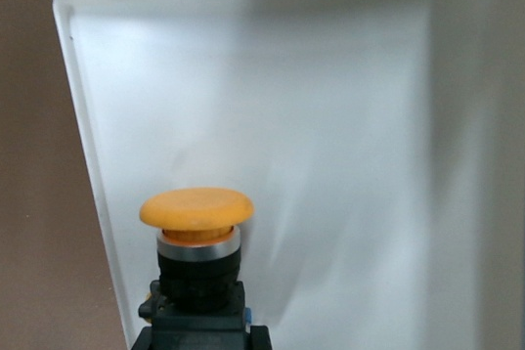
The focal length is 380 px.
The longest measurement of the yellow cap is around 1.7 inches.
